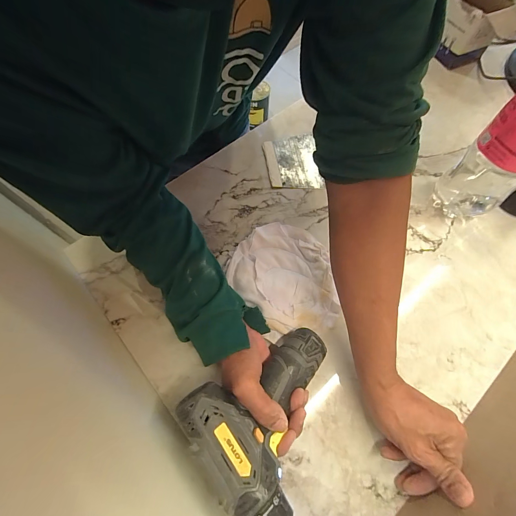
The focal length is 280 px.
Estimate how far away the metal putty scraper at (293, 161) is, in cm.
53.0
